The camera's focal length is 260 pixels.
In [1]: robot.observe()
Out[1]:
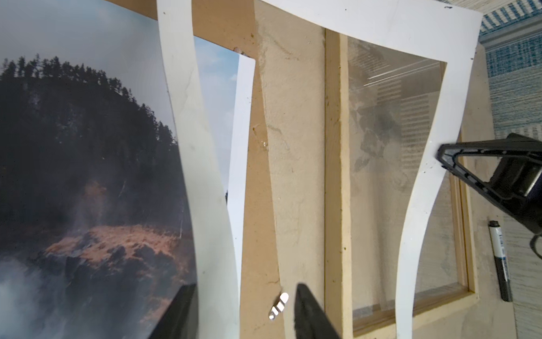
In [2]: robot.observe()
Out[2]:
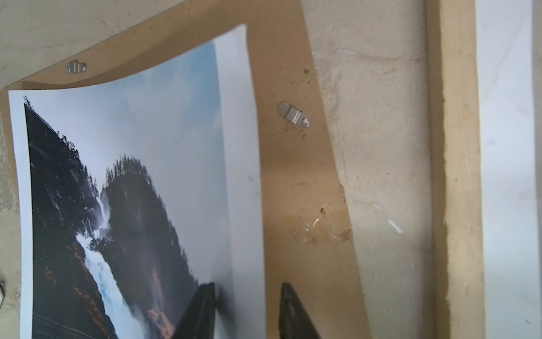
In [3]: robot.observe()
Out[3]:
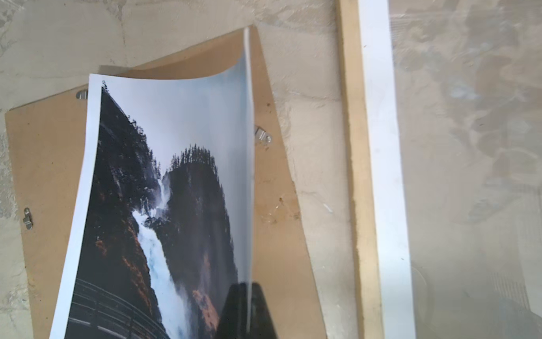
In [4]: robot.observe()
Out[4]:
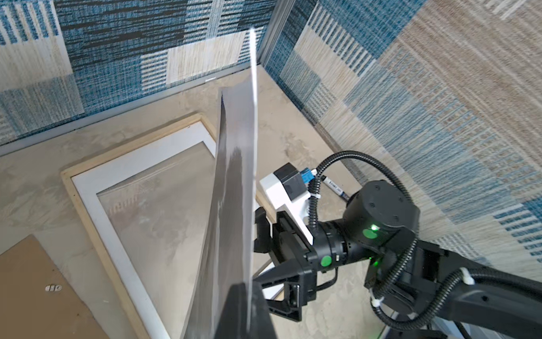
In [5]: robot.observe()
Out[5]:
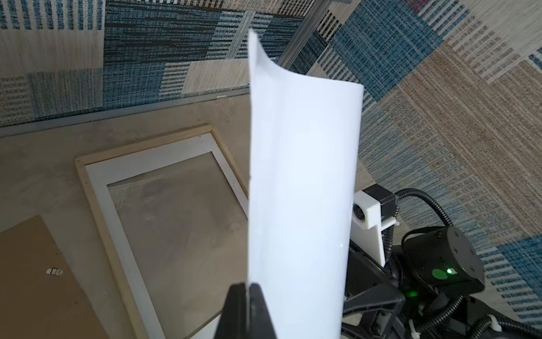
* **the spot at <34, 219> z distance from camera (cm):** 42.0
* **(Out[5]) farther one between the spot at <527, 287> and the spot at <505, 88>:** spot at <527, 287>
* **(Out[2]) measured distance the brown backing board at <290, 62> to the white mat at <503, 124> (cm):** 11.5
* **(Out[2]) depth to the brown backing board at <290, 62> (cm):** 16.6
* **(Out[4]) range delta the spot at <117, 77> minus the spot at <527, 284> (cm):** 23.3
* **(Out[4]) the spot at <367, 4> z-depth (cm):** 60.7
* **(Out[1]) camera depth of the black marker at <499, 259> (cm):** 58.4
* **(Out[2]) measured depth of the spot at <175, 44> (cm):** 18.3
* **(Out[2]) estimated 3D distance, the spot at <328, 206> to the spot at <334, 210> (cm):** 0.4
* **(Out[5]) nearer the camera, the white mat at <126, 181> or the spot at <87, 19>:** spot at <87, 19>
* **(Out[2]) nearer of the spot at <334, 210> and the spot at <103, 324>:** spot at <334, 210>
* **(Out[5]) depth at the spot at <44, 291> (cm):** 39.0
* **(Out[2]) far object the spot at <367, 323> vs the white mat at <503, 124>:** spot at <367, 323>
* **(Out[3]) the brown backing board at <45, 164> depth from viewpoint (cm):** 26.6
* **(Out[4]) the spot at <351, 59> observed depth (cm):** 69.8
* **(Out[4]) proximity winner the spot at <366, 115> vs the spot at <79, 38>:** spot at <79, 38>
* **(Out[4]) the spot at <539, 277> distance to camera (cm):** 64.1
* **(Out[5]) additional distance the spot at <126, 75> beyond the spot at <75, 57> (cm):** 10.2
